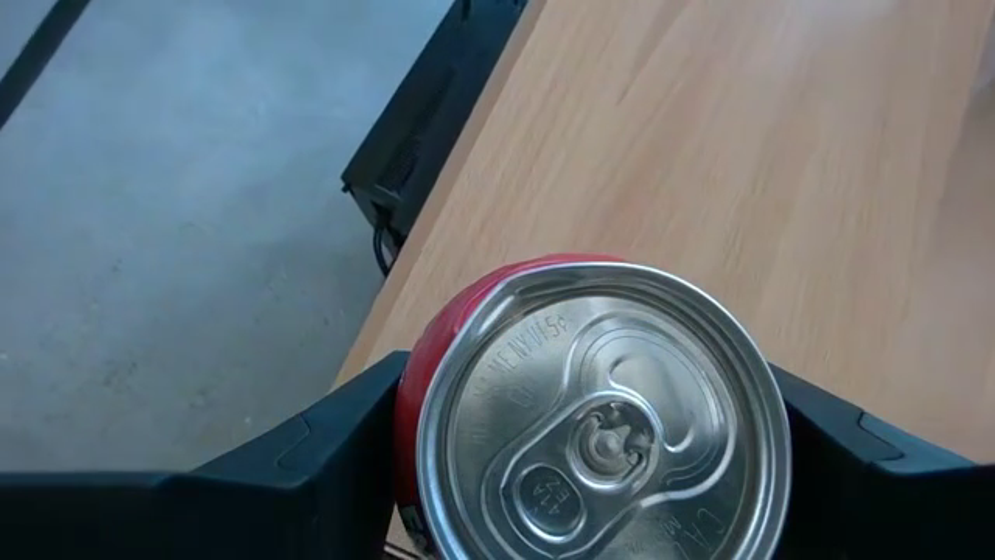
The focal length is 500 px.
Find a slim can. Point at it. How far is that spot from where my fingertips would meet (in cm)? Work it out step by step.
Where the fingertips would meet: pixel (548, 373), depth ≈ 11.0 cm
Slim can: pixel (593, 437), depth ≈ 7.3 cm
Forward = object depth - fingertip depth = 7.3 - 11.0 = -3.7 cm
Right of the fingertips ≈ 0.3 cm
Down from the fingertips ≈ 0.3 cm
Straight-line distance = √(forward² + right² + down²) = √((-3.7)² + 0.3² + 0.3²) = 3.7 cm
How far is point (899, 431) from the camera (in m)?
0.07
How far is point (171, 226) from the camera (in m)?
1.16
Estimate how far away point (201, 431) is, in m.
1.07
